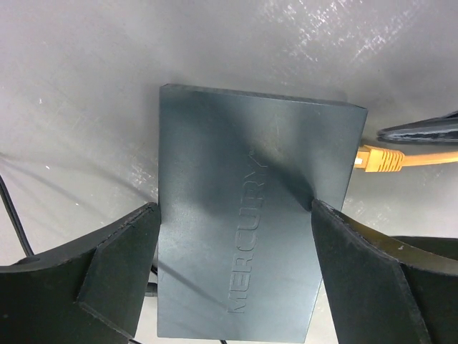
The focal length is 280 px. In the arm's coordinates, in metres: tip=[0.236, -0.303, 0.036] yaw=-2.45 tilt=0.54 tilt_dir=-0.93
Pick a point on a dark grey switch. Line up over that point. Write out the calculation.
Dark grey switch: pixel (247, 159)
Where the gripper would land: (234, 208)
Gap right in the image ≈ 0.006 m
Gap up in the image ≈ 0.028 m
Image right, in the arm's axes = (cos(yaw), sin(yaw)) = (cos(-2.45), sin(-2.45)) = (-0.770, -0.638)
Image up, in the arm's axes = (-sin(yaw), cos(yaw)) = (0.638, -0.770)
Move = gap right · image right + gap up · image up = 0.006 · (-0.770, -0.638) + 0.028 · (0.638, -0.770) = (0.013, -0.025) m
Target = tip + move = (0.236, -0.303) + (0.013, -0.025) = (0.249, -0.328) m
Distance to move = √(0.013² + (-0.025)²) = 0.028 m
Lined up already (within 0.02 m)? 0.028 ≥ 0.02, so no
